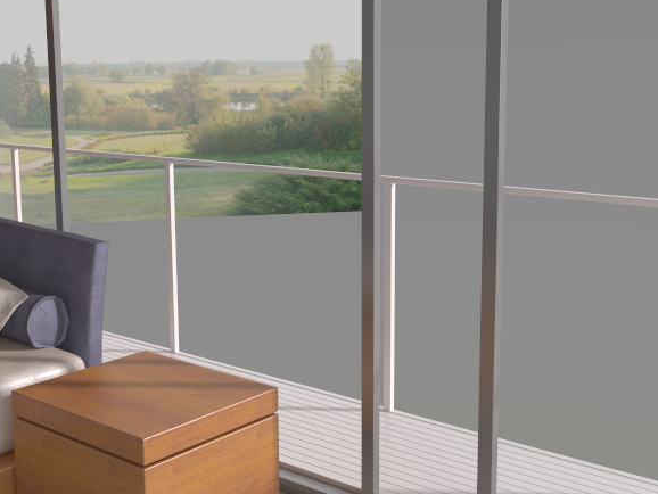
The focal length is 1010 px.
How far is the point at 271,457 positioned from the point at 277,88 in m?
21.1

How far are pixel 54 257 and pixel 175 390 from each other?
2.88 ft

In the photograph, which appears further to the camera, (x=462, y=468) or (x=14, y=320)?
(x=462, y=468)

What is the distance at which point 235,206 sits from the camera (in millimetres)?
24125

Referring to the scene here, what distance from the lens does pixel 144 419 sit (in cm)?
289

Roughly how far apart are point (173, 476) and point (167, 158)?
2.41m

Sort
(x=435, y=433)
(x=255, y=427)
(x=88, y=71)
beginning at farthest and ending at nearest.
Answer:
(x=88, y=71) → (x=435, y=433) → (x=255, y=427)

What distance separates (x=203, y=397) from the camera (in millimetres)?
3071

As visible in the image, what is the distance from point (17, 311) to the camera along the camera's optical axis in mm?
3538

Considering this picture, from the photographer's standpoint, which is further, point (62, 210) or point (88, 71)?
point (88, 71)

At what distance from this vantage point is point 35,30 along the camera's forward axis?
22.4 meters

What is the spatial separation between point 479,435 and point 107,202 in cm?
2111

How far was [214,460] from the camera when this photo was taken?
2.98 metres

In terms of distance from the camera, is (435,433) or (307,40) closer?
(435,433)

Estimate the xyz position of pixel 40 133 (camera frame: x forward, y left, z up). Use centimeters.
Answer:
(2284, 666, 261)

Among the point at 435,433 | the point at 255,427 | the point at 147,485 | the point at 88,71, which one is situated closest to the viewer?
the point at 147,485

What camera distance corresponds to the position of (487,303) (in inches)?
123

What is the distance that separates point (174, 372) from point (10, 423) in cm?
56

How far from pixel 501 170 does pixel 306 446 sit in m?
1.50

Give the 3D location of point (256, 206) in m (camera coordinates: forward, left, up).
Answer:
(24.25, 1.74, 0.97)

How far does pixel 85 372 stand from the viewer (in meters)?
3.30

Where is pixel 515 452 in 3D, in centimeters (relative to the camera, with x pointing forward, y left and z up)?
(394, -71, -78)

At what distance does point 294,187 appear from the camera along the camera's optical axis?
24.3 meters
